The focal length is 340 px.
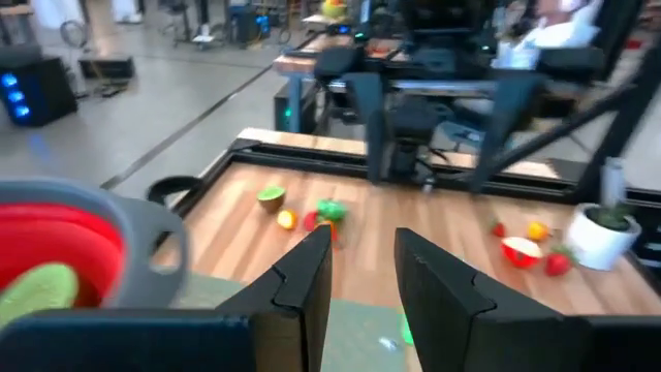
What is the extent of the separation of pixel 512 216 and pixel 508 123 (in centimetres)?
48.6

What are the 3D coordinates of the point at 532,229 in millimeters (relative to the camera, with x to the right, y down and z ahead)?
(338, 70, 562)

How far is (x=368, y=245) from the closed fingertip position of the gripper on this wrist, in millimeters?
430

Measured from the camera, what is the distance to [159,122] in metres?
3.082

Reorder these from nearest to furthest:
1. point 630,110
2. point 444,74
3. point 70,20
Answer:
point 444,74
point 630,110
point 70,20

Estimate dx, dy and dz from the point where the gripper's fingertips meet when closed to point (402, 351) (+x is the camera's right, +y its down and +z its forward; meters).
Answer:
(0.036, 0.088, 0.108)

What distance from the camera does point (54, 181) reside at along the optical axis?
21.6 centimetres

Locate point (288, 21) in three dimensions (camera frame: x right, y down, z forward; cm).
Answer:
(-71.9, -274.8, 546.2)

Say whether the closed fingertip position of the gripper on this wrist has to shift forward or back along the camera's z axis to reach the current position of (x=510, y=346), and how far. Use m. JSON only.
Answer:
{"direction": "back", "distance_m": 0.061}

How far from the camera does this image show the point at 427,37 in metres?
0.231

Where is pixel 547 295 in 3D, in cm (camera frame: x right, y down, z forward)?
(30.2, 14.9, 46.4)

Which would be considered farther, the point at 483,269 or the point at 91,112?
the point at 91,112

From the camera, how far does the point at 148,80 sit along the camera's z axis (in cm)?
408.9

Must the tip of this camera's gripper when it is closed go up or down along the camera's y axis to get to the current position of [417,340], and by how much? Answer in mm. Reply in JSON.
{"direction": "down", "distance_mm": 20}

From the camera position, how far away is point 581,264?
1.703ft

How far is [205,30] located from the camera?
5.355m

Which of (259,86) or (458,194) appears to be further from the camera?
(259,86)

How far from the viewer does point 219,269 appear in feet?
1.537

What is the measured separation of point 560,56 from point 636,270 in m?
0.512

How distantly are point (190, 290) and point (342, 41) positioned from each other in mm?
2221

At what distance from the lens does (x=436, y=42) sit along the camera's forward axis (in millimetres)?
230

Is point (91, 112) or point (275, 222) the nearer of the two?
point (275, 222)

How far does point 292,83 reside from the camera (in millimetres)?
1681

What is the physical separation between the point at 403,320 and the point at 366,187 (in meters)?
0.450

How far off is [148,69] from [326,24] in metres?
3.302

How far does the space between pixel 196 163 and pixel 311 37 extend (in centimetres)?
122.8

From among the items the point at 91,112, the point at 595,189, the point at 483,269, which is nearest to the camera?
the point at 483,269
